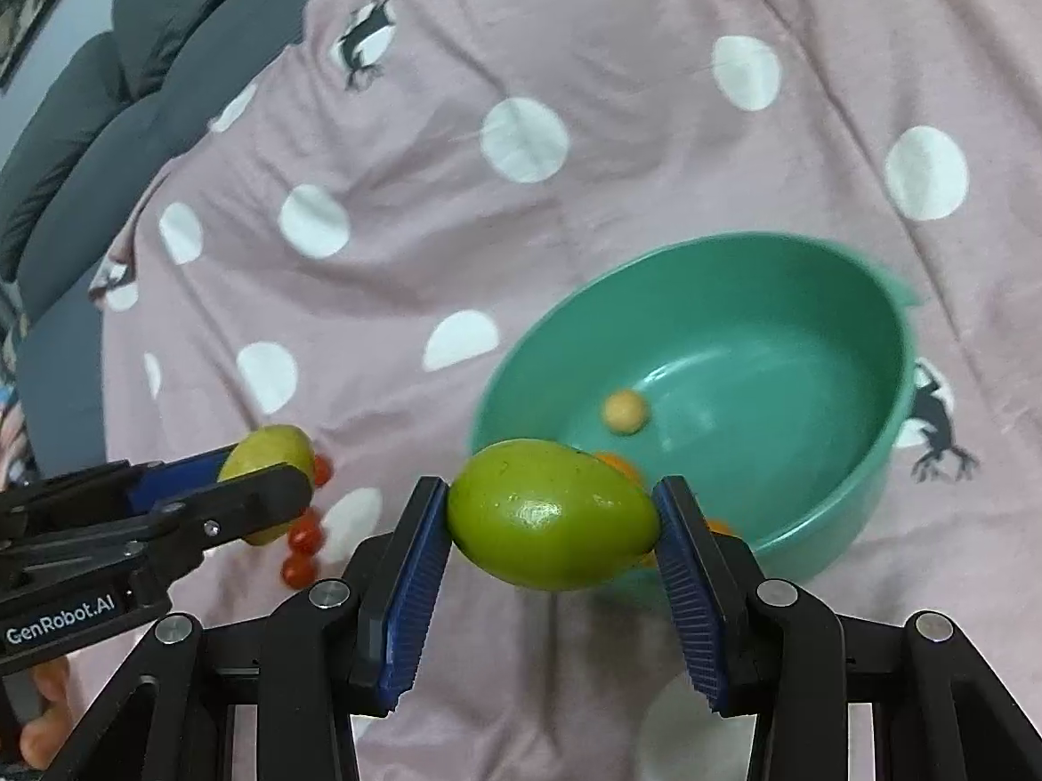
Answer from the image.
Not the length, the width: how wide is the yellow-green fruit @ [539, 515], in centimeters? 3.1 cm
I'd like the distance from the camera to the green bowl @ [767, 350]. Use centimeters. 30.6 cm
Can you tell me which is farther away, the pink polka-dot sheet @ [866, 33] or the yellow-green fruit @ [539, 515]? The pink polka-dot sheet
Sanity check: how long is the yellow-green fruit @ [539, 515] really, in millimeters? 43 mm
